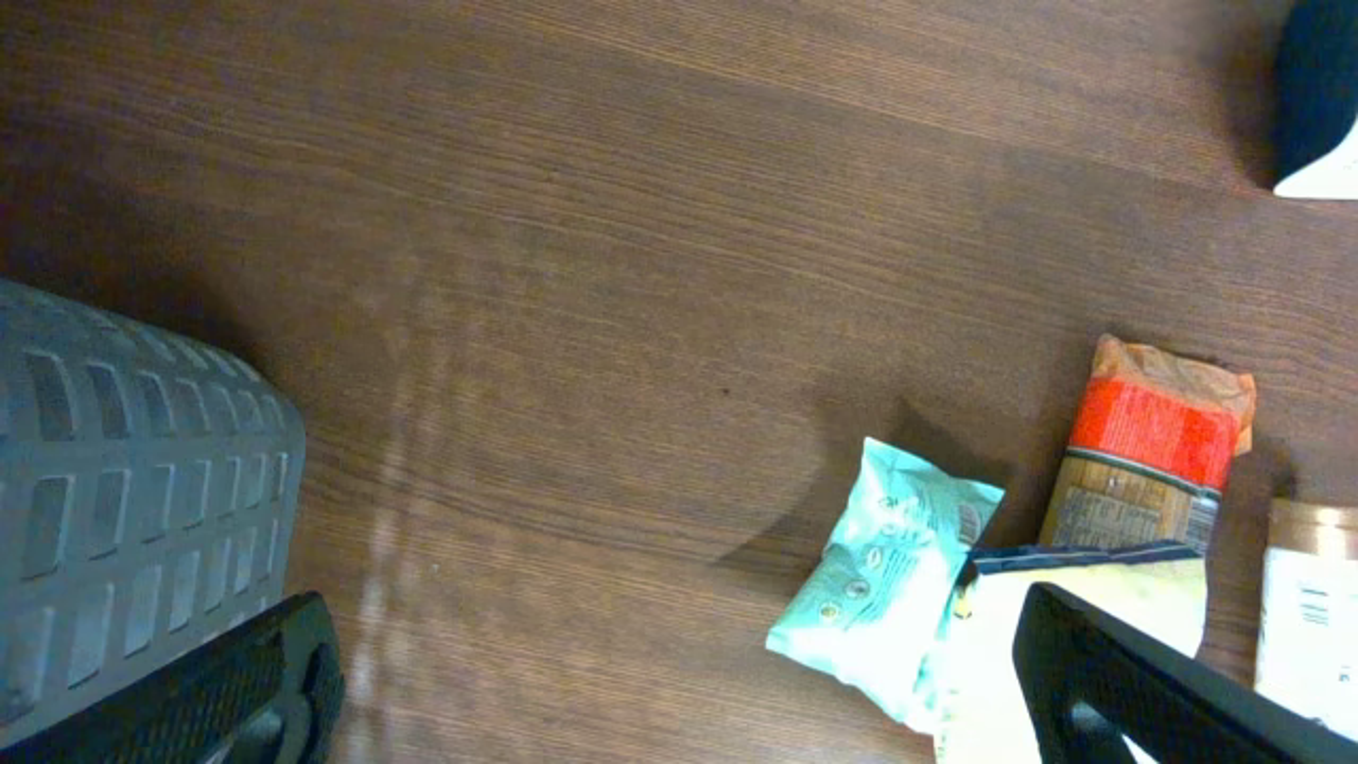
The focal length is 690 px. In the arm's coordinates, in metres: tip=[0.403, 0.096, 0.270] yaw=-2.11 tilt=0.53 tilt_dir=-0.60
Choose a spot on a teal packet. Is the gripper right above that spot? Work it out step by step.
Teal packet: pixel (860, 627)
Spot straight below the gripper: (660, 483)
Offset right in the image: about 0.098 m
Offset up in the image: about -0.067 m
Image right, in the arm's axes = (cos(yaw), sin(yaw)) = (cos(-2.11), sin(-2.11)) = (-0.513, -0.858)
Image up, in the arm's axes = (-sin(yaw), cos(yaw)) = (0.858, -0.513)
Move = offset right * image right + offset up * image up = 0.098 * (-0.513, -0.858) + (-0.067) * (0.858, -0.513) = (-0.108, -0.050) m
New position = tip + move = (0.403, 0.096) + (-0.108, -0.050) = (0.295, 0.046) m
Distance to move = sqrt((-0.108)^2 + (-0.050)^2) = 0.119 m
Lined up (within 0.02 m)? 0.119 >= 0.02, so no
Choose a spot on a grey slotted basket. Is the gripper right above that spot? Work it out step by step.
Grey slotted basket: pixel (153, 438)
Spot straight below the gripper: (660, 483)
Offset right in the image: about -0.170 m
Offset up in the image: about 0.023 m
Image right, in the arm's axes = (cos(yaw), sin(yaw)) = (cos(-2.11), sin(-2.11)) = (-0.513, -0.858)
Image up, in the arm's axes = (-sin(yaw), cos(yaw)) = (0.858, -0.513)
Move = offset right * image right + offset up * image up = -0.170 * (-0.513, -0.858) + 0.023 * (0.858, -0.513) = (0.107, 0.134) m
New position = tip + move = (0.403, 0.096) + (0.107, 0.134) = (0.510, 0.230) m
Distance to move = sqrt(0.107^2 + 0.134^2) = 0.171 m
Lined up (within 0.02 m)? 0.171 >= 0.02, so no
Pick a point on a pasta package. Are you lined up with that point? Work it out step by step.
Pasta package: pixel (1168, 406)
Spot straight below the gripper: (660, 483)
Offset right in the image: about 0.263 m
Offset up in the image: about 0.044 m
Image right, in the arm's axes = (cos(yaw), sin(yaw)) = (cos(-2.11), sin(-2.11)) = (-0.513, -0.858)
Image up, in the arm's axes = (-sin(yaw), cos(yaw)) = (0.858, -0.513)
Move = offset right * image right + offset up * image up = 0.263 * (-0.513, -0.858) + 0.044 * (0.858, -0.513) = (-0.097, -0.248) m
New position = tip + move = (0.403, 0.096) + (-0.097, -0.248) = (0.306, -0.152) m
Distance to move = sqrt((-0.097)^2 + (-0.248)^2) = 0.266 m
Lined up (within 0.02 m)? 0.266 >= 0.02, so no
